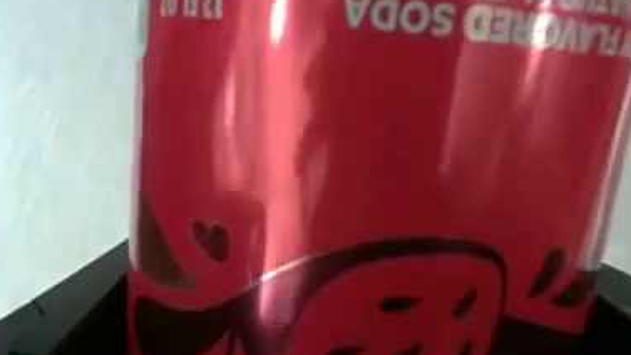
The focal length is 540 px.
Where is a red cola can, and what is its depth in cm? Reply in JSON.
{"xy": [397, 25], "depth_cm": 5.7}
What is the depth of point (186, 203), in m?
0.066
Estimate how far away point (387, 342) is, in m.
0.061
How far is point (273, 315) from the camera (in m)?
0.062
